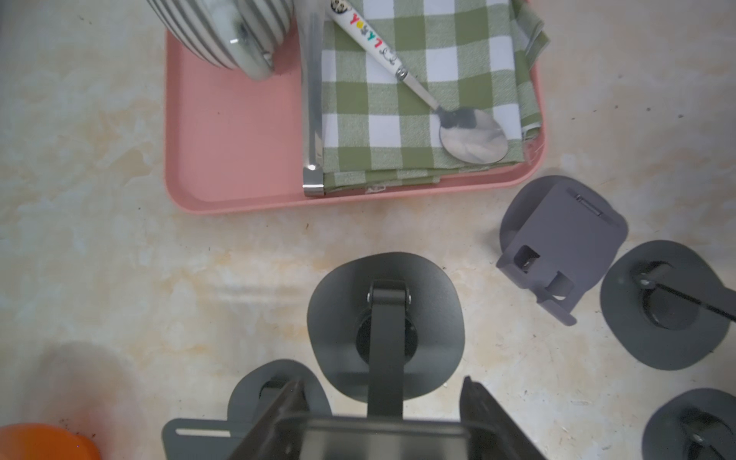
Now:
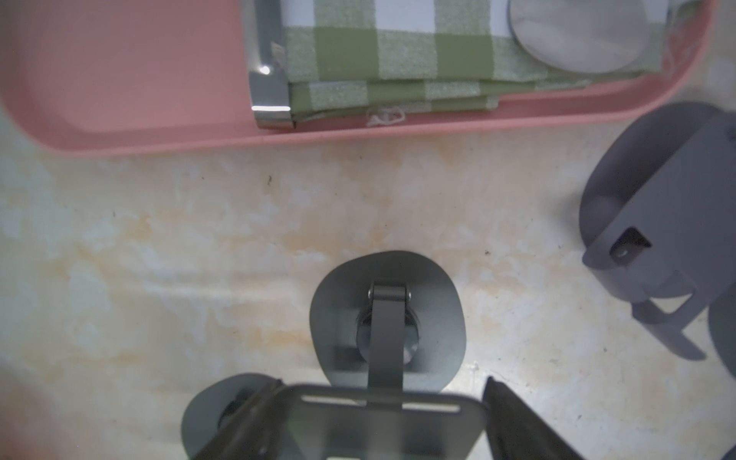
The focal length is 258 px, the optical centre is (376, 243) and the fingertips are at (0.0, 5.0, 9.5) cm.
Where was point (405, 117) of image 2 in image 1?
[386, 188]
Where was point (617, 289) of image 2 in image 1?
[522, 285]
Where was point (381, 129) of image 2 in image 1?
[373, 195]
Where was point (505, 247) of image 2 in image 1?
[455, 264]
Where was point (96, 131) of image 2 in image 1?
[209, 201]
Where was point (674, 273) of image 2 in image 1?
[558, 273]
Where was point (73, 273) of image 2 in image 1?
[175, 288]
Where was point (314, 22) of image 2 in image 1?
[338, 145]
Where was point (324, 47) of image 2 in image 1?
[343, 156]
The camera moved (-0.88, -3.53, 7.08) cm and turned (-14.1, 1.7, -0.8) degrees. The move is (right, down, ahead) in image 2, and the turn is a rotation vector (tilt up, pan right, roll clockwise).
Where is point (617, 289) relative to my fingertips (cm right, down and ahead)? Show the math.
In image 1: (522, 285)
Lens distortion: small
Without the rotation = (522, 285) rotated by (14.1, -1.7, 0.8) degrees = (510, 223)
Parallax in x = 510 - 617 = -107 px
Pixels from centre = 510 - 376 = 134 px
Depth = (focal length * move right - pixels from centre * move ahead) / parallax = (258 * (-0.88) - 134 * 7.08) / (-107) = (-227.04 - 948.72) / (-107) = -1175.76 / (-107) = 11.0 cm
Right of the camera: about 10.3 cm
Down from the camera: about 1.8 cm
Offset = (right, down, depth) - fingertips = (10.3, 1.8, 11.0) - (0.0, 5.0, 9.5) = (10.3, -3.2, 1.5) cm
If I closed now, would that point be between the fingertips? no
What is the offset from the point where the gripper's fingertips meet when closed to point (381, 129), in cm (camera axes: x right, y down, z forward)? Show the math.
In image 1: (373, 195)
Lens distortion: small
Without the rotation = (373, 195) rotated by (14.1, -1.7, 0.8) degrees = (366, 124)
Parallax in x = 366 - 381 = -15 px
Pixels from centre = 366 - 376 = -10 px
Depth = (focal length * move right - pixels from centre * move ahead) / parallax = (258 * (-0.88) - (-10) * 7.08) / (-15) = (-227.04 - (-70.8)) / (-15) = -156.24 / (-15) = 10.4 cm
Right of the camera: about 0.2 cm
Down from the camera: about -4.3 cm
Offset = (right, down, depth) - fingertips = (0.2, -4.3, 10.4) - (0.0, 5.0, 9.5) = (0.2, -9.3, 0.9) cm
If I closed now, would that point be between the fingertips? no
